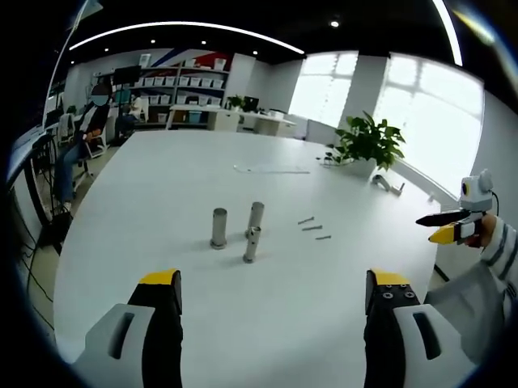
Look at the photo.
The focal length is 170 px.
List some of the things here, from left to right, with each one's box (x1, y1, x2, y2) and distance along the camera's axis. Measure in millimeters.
white desk: [54, 131, 439, 388], 282 mm
white storage bin: [144, 78, 155, 86], 3059 mm
white storage bin: [150, 95, 159, 105], 3474 mm
white storage bin: [158, 113, 168, 124], 3718 mm
white storage bin: [159, 95, 171, 105], 3602 mm
white desk: [166, 104, 296, 137], 2598 mm
white storage bin: [178, 76, 189, 86], 3555 mm
white storage bin: [190, 77, 202, 86], 3704 mm
metal cylinder: [210, 208, 227, 250], 244 mm
white storage bin: [214, 58, 227, 70], 3666 mm
green potted plant: [227, 95, 244, 112], 2915 mm
metal cylinder: [243, 226, 261, 263], 212 mm
metal cylinder: [244, 202, 265, 238], 257 mm
green potted plant: [325, 112, 405, 178], 770 mm

